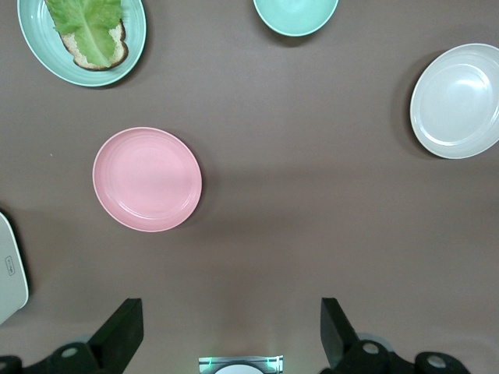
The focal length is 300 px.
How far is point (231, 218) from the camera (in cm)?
59.9
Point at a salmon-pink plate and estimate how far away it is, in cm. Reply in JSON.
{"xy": [146, 179], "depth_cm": 57.2}
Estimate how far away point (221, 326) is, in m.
0.663
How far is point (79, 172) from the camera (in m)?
0.568
